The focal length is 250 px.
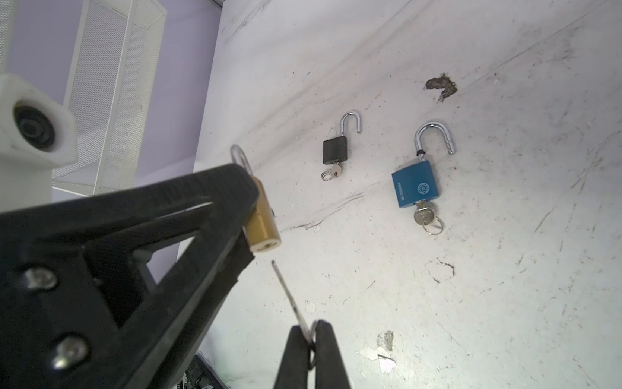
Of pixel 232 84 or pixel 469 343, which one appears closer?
pixel 469 343

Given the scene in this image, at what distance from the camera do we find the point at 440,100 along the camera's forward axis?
0.253 meters

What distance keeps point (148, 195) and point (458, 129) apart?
25.6cm

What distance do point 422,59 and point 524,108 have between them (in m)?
0.109

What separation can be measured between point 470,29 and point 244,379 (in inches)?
19.97

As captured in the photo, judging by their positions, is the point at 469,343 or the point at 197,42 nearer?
the point at 469,343

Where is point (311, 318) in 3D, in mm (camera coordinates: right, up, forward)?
(0, -148, 319)

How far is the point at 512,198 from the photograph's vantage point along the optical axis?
0.207m

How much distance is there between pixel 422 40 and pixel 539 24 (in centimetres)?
9.6

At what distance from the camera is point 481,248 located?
0.216 m

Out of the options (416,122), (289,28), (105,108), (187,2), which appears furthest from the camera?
(187,2)

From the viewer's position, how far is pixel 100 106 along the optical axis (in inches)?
18.10

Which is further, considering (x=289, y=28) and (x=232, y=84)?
(x=232, y=84)

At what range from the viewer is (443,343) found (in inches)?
8.84

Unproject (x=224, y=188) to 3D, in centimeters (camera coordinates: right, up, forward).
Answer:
(-2.9, 0.2, 8.5)

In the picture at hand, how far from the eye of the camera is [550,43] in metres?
0.204

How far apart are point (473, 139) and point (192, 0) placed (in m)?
0.672

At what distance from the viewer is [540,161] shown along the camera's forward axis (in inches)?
7.81

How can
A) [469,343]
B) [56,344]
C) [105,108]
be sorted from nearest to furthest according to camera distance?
1. [56,344]
2. [469,343]
3. [105,108]

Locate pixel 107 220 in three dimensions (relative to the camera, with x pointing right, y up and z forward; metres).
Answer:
(-0.063, -0.008, 0.077)

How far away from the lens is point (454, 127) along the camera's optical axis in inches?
9.53

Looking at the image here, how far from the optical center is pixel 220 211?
8.2 centimetres

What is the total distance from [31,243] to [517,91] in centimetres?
30.6
